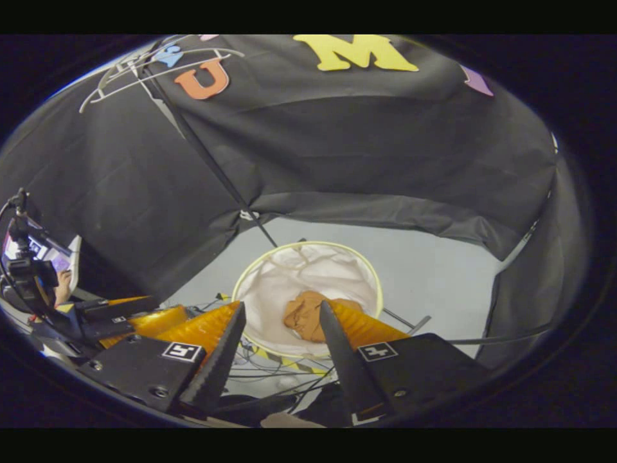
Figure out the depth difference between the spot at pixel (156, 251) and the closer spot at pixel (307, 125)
34.4 cm.
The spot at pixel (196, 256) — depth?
131.0 cm.
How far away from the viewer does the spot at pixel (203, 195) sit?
98.4 cm.
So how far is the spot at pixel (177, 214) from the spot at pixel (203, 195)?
24.0 cm.
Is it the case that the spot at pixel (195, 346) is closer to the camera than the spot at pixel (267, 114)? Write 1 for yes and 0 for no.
1
